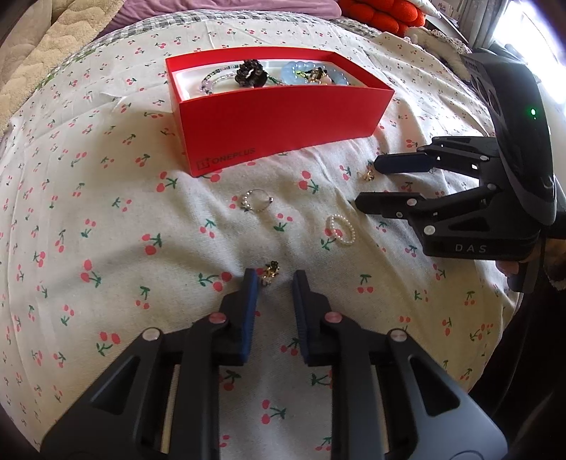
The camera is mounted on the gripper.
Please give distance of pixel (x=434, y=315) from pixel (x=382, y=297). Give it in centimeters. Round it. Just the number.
5
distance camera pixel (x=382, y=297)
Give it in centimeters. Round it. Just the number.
11
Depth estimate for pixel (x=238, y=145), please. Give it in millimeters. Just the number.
133
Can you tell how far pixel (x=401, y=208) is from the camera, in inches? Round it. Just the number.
5
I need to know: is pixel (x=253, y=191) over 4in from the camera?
Yes
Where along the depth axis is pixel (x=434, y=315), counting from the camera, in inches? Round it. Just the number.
4
